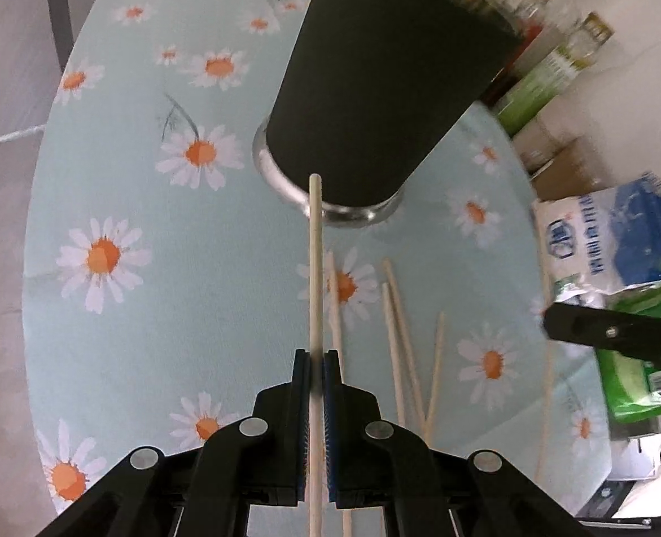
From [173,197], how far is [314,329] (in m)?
0.14

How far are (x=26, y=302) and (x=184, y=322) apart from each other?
0.341ft

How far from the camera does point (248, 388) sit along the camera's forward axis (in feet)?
0.58

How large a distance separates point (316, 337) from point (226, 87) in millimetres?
233

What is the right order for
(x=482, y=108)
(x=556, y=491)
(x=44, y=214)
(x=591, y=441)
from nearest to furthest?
(x=44, y=214) < (x=556, y=491) < (x=591, y=441) < (x=482, y=108)

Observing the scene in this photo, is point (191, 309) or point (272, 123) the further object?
point (272, 123)

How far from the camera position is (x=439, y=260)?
25.5 centimetres

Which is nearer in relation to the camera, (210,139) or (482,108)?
(210,139)

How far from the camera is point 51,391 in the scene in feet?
0.45

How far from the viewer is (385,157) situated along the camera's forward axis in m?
0.19

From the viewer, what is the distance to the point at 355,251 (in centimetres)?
23.3

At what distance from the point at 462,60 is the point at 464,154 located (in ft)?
0.70

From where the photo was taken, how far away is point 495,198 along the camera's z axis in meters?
0.31

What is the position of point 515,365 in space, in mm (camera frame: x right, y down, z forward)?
(149, 77, 245)

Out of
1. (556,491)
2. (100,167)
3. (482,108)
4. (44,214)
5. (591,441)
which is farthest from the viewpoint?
(482,108)

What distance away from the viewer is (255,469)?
0.07 metres

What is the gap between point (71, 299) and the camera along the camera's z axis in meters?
0.16

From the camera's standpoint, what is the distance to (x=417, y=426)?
20.0 centimetres

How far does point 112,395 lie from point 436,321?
20.9 centimetres

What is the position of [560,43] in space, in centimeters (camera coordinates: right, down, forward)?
(25.9, -25.2, 26.5)

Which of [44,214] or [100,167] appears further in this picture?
[100,167]

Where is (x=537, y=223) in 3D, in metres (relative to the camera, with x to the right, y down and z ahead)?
(0.217, -0.048, 0.319)

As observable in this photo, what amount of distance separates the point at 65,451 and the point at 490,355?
289 mm
